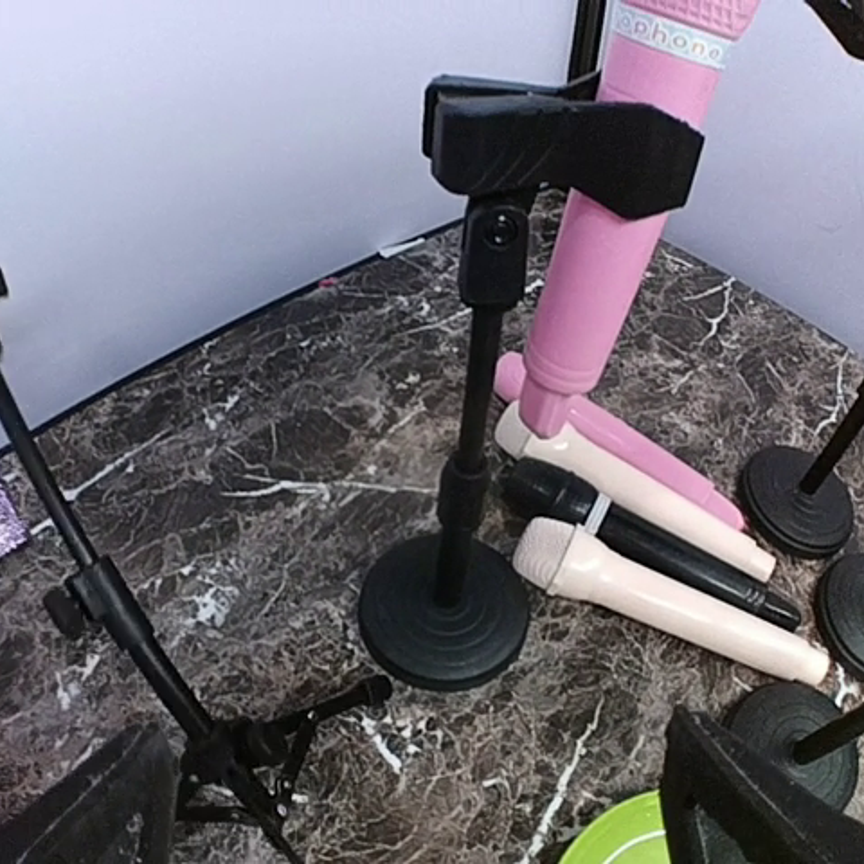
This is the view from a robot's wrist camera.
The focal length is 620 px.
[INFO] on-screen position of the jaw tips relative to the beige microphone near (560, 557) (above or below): below
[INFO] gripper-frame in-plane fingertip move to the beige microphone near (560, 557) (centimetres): 9.2 right; 13.1 down
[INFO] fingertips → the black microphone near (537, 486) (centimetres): 33.2
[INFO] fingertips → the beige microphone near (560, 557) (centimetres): 29.1
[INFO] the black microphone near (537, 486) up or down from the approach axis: down
